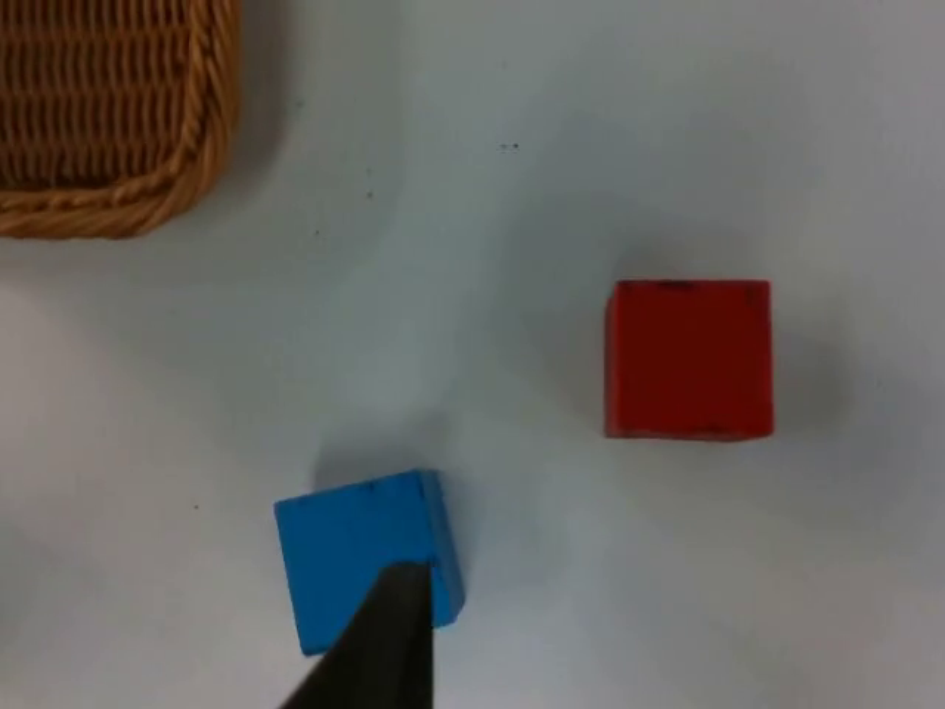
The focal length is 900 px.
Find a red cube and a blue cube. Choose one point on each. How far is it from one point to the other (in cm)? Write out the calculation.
Red cube: at (690, 359), depth ≈ 28.5 cm
Blue cube: at (362, 559), depth ≈ 28.5 cm
Difference across the image ≈ 12.1 cm
Depth difference = 28.5 − 28.5 = 0.0 cm
Distance = √(difference across the image² + depth difference²) = √(12.1² + 0.0²) = 12.1 cm
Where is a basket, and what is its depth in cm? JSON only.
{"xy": [104, 133], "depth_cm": 34.8}
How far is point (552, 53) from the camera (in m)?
0.351
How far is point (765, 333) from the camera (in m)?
0.284
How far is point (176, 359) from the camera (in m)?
0.347
